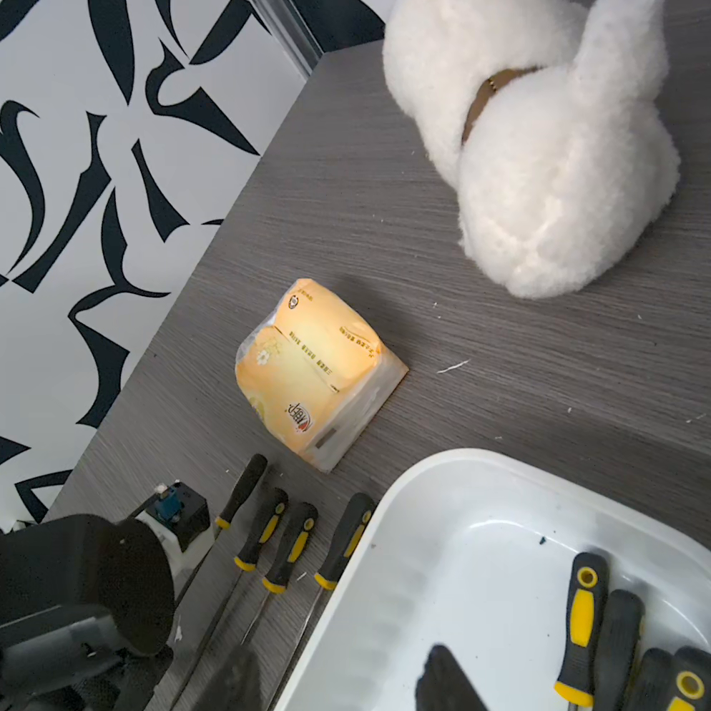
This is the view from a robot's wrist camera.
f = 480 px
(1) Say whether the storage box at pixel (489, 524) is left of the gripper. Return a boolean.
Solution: False
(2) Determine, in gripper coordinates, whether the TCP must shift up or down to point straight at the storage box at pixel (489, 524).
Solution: Down
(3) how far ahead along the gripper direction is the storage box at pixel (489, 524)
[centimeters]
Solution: 14.5 cm
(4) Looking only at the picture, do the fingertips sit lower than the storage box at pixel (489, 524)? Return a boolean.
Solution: True
